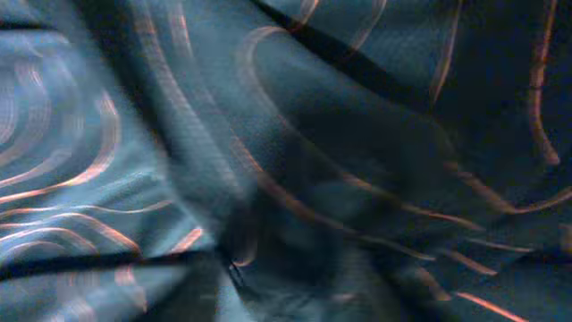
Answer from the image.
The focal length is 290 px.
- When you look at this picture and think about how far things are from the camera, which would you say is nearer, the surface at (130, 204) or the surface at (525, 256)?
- The surface at (525, 256).
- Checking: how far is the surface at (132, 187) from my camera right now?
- 10.2 cm.
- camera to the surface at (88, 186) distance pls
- 10.5 cm.
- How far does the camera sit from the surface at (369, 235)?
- 8.9 cm.
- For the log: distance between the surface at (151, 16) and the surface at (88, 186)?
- 6.4 cm.
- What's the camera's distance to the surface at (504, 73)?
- 7.6 cm.
